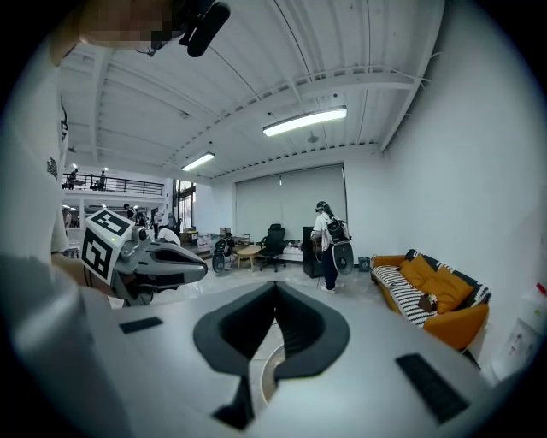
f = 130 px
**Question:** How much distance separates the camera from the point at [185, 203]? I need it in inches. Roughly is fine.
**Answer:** around 222 in

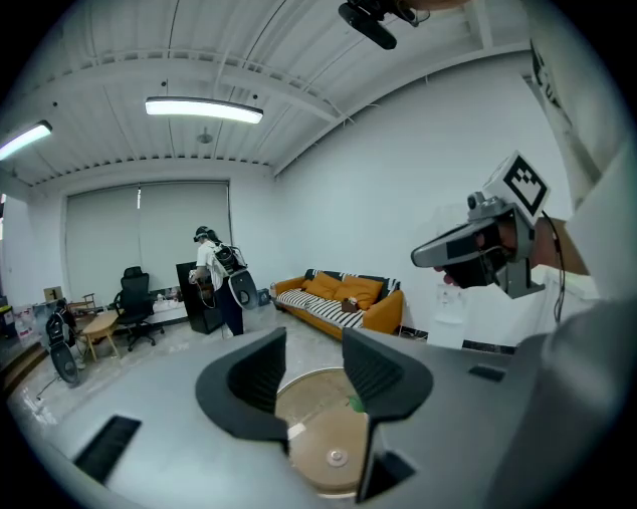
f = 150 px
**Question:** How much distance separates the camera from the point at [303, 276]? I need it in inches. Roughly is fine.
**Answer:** around 110 in

